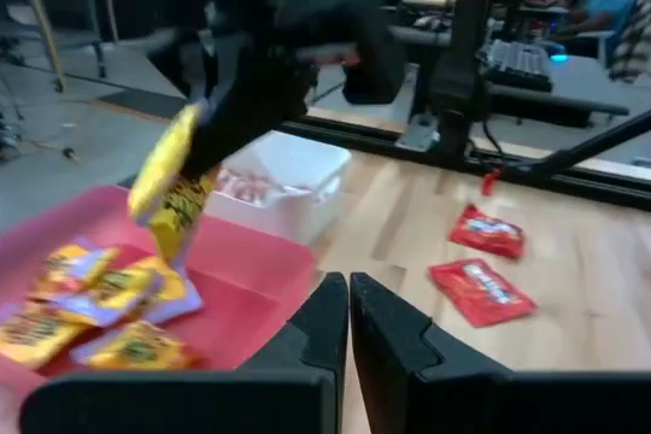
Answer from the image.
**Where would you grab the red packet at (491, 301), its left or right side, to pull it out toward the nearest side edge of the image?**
right

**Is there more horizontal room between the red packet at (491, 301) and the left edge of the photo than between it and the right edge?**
yes

